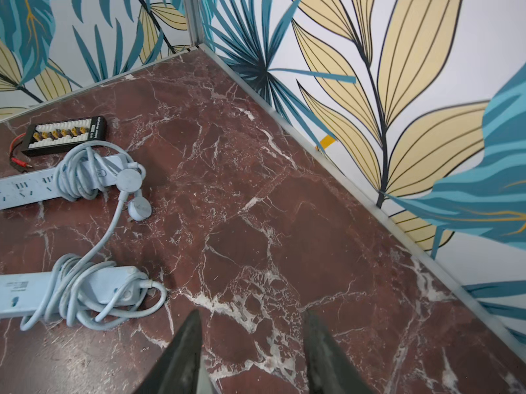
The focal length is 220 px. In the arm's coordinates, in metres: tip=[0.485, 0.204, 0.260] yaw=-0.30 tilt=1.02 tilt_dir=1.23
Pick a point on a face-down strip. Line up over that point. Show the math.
Face-down strip: pixel (43, 296)
Spot straight below the gripper: (238, 334)
Error right in the image ≈ -0.236 m
Error up in the image ≈ 0.032 m
Image right, in the arm's axes = (cos(yaw), sin(yaw)) = (cos(-0.30), sin(-0.30)) = (0.955, -0.296)
Image up, in the arm's axes = (-sin(yaw), cos(yaw)) = (0.296, 0.955)
Move = error right * image right + error up * image up = -0.236 * (0.955, -0.296) + 0.032 * (0.296, 0.955) = (-0.216, 0.100) m
Goal = tip + move = (0.485, 0.204) + (-0.216, 0.100) = (0.269, 0.304) m
Distance to move = sqrt((-0.216)^2 + 0.100^2) = 0.238 m
Already lined up (within 0.02 m)? 0.238 >= 0.02, so no
